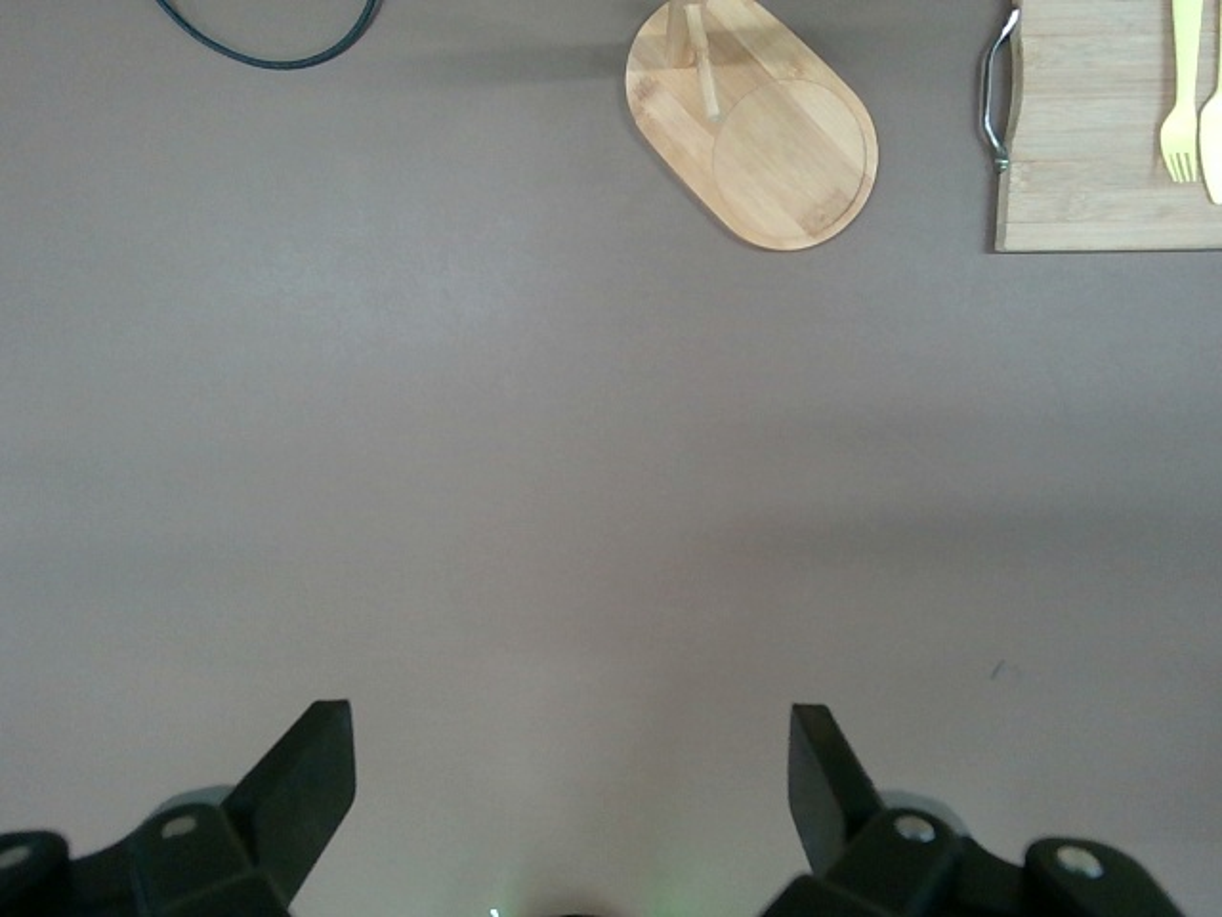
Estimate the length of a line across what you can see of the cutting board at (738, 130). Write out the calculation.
Physical size: about 13.6 cm
Edge pixels: (686, 183), (814, 54)
Size in pixels = sqrt((814 - 686)^2 + (183 - 54)^2) = 182 px
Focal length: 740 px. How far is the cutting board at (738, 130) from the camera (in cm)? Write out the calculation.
Distance from the camera = focal length * physical size / size in pixels = 740 * 13.6 / 182 = 55.3 cm
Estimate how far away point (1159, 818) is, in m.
0.668
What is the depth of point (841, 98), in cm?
56.9
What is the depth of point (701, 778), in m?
0.672
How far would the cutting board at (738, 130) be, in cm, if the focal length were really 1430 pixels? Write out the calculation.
Distance from the camera = focal length * physical size / size in pixels = 1430 * 13.6 / 182 = 106.9 cm
